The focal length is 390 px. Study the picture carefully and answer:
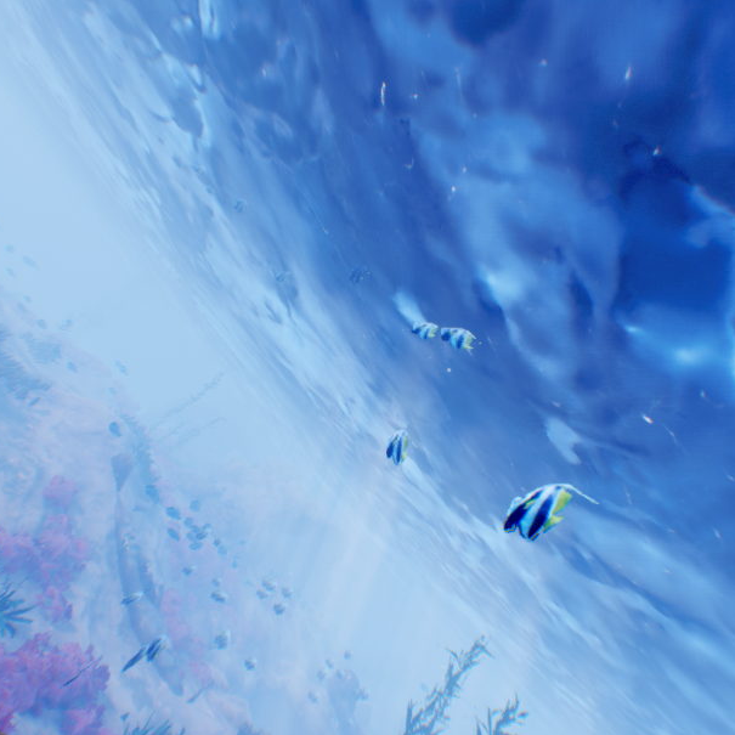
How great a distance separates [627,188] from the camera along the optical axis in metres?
5.53

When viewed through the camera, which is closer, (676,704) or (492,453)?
(492,453)

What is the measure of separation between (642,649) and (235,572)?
22.6m

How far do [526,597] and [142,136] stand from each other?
30921 millimetres

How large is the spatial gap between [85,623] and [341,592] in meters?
54.8

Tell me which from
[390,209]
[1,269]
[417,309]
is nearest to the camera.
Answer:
[390,209]

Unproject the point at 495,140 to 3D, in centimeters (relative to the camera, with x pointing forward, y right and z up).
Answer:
(652, 215, 382)

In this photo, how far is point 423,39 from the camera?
638 cm

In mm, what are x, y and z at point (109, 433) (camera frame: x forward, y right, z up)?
(20093, -13179, -3366)

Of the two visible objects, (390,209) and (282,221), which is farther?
(282,221)

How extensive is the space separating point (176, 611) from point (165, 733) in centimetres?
630

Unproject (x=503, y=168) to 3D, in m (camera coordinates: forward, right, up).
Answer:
(6.72, 2.36, 3.46)

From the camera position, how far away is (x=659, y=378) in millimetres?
6982

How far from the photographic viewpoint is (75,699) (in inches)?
383

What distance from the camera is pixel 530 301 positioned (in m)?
8.08

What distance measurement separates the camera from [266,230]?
15750 mm

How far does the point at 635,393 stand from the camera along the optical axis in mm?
7541

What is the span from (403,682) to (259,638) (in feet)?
106

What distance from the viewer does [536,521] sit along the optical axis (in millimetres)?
2035

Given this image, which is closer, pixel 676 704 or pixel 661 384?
pixel 661 384

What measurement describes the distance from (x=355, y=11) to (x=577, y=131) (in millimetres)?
4621

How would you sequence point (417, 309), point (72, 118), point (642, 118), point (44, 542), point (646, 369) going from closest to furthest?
point (642, 118) → point (646, 369) → point (417, 309) → point (44, 542) → point (72, 118)

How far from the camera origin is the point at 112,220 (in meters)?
47.7
